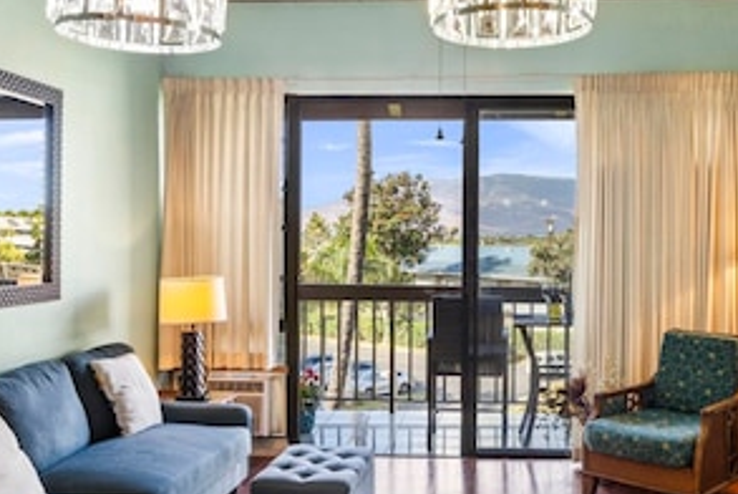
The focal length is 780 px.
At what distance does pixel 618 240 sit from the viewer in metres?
4.67

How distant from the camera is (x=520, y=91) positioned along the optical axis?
4840 mm

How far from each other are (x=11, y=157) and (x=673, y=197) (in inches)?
141

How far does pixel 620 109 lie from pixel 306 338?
2.50 m

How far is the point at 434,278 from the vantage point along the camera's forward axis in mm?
5003

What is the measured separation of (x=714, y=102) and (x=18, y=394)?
13.1 ft

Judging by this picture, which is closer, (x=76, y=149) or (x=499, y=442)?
(x=76, y=149)

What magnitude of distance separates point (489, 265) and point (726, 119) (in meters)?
1.71

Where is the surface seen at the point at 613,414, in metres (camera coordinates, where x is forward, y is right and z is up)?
(4.27, 1.37, -0.93)

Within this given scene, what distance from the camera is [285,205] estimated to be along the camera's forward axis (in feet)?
16.9

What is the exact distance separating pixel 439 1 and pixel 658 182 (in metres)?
3.91

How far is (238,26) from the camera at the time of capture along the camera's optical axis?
5069mm

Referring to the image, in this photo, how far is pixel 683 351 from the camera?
431 centimetres

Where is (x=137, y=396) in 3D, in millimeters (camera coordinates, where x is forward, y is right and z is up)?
(4053, -1123, -735)

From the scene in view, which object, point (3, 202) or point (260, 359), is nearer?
point (3, 202)

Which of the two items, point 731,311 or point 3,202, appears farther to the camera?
point 731,311

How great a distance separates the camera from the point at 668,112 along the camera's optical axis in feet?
15.1

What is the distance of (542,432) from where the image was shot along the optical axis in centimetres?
506

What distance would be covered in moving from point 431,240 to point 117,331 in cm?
193

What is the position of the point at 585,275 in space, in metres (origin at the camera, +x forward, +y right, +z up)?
(4.69, 1.34, -0.18)

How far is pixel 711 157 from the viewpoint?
4576mm
